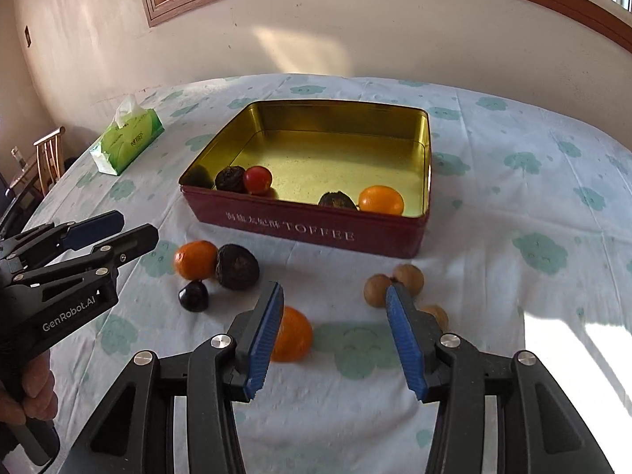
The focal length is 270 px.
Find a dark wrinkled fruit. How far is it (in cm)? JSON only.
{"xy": [236, 269], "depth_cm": 20.2}
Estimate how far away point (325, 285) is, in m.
0.21
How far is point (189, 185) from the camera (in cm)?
25.5
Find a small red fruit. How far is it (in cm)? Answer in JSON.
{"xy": [256, 179], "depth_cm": 26.9}
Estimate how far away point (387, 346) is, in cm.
17.7
